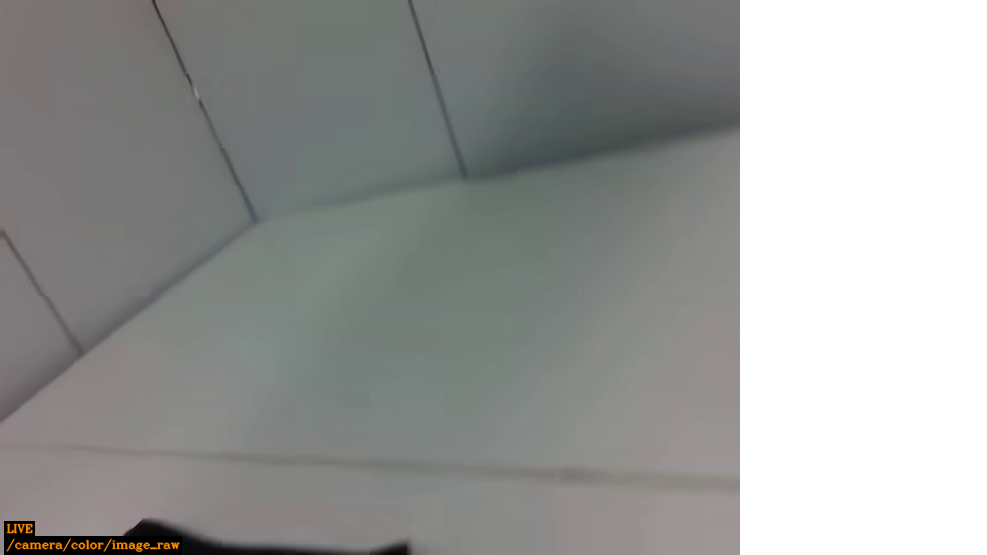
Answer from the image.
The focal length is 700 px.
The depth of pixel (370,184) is 1119 mm.
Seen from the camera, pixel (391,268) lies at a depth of 822 mm.
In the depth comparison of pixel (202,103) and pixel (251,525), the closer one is pixel (251,525).
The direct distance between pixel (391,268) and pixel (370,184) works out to 329 mm.
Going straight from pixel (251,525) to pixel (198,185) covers 767 mm.
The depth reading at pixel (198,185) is 1149 mm.
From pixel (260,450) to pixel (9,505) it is 265 mm.
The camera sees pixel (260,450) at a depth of 567 mm.
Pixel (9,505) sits 647 mm from the camera.
